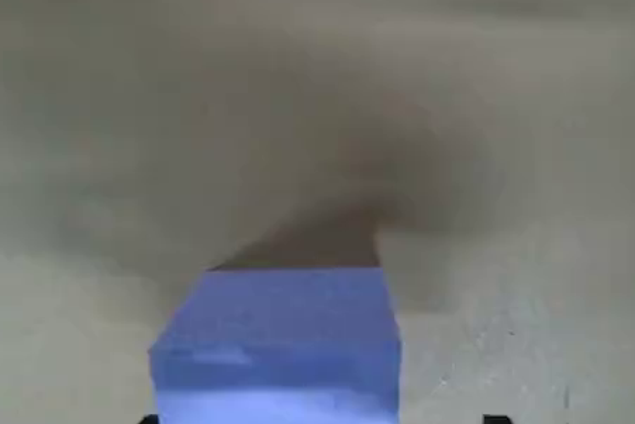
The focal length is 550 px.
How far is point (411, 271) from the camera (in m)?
0.186
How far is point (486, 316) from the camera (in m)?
0.191
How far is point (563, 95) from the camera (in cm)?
17.3
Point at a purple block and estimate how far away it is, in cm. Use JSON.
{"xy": [283, 412], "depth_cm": 12.4}
